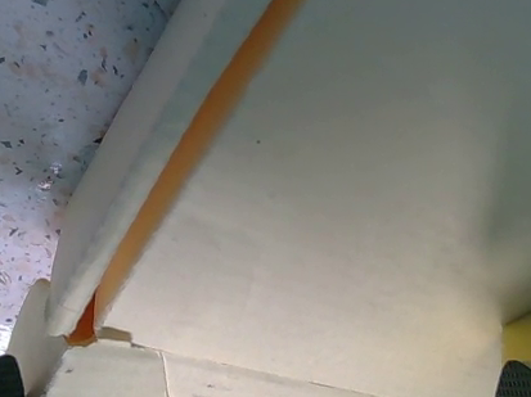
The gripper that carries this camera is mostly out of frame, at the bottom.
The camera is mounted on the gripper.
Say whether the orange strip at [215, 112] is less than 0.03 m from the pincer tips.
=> nope
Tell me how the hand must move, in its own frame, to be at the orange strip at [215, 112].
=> left 0.007 m, up 0.049 m and forward 0.011 m
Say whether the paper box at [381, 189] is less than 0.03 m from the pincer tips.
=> nope
